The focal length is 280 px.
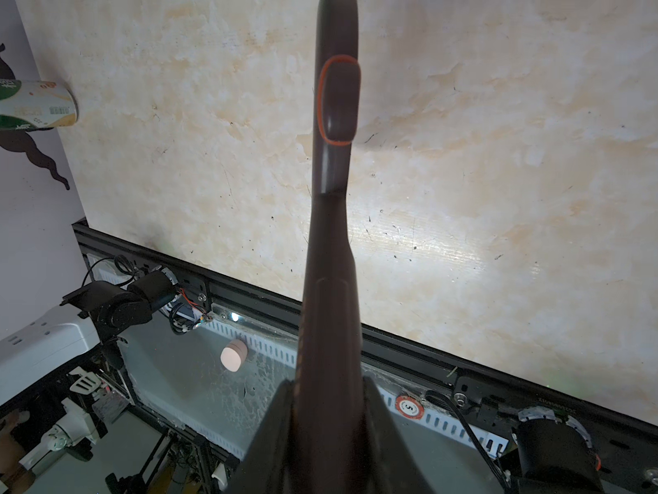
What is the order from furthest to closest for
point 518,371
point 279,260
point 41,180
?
point 41,180, point 279,260, point 518,371

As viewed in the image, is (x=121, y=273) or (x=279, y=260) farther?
(x=121, y=273)

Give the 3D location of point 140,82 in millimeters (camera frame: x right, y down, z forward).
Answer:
(-272, -223, 387)

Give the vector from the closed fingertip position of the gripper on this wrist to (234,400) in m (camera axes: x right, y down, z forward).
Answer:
(-0.202, 0.260, 0.509)

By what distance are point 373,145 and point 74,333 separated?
451 millimetres

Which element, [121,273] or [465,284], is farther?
[121,273]

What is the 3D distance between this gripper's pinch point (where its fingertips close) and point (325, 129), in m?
0.097

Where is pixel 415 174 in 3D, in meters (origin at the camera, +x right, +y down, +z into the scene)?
(0.089, -0.071, 0.284)

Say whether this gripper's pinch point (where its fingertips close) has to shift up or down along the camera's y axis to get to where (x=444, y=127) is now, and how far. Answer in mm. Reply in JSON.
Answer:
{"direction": "up", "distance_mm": 152}

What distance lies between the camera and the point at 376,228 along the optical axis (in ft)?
1.061

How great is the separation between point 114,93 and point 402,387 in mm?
593

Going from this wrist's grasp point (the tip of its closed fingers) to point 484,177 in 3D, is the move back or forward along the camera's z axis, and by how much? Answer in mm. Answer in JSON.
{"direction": "forward", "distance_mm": 163}

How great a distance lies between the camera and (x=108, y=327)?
409mm

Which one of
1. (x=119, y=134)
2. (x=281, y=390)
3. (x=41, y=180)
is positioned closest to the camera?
(x=281, y=390)

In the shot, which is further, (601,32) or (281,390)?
(601,32)

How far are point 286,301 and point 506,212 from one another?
0.308 meters

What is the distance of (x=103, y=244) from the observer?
23.50 inches

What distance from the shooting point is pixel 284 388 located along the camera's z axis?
0.288ft

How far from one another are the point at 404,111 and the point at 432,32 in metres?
0.062

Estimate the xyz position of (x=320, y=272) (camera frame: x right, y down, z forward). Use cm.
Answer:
(-0.3, 0.8, 10.3)

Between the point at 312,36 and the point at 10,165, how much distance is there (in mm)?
649

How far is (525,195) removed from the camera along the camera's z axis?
0.825ft

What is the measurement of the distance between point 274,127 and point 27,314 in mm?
702

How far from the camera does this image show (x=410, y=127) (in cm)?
26.8

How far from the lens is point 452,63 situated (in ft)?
0.773

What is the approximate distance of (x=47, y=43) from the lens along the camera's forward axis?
43.5cm

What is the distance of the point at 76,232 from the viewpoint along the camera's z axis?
0.633 metres
